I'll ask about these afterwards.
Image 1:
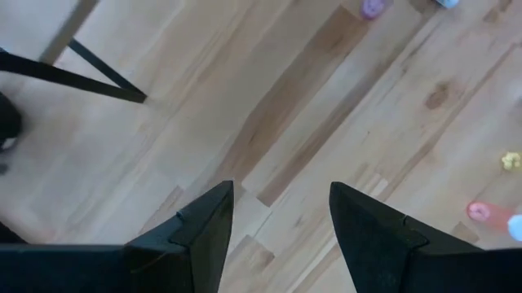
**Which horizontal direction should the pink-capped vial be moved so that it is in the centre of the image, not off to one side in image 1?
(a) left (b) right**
(a) left

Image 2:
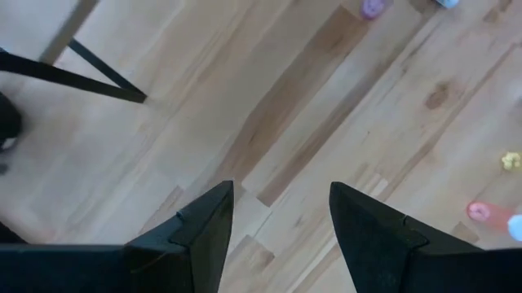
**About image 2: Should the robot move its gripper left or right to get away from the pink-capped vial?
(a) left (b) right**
(a) left

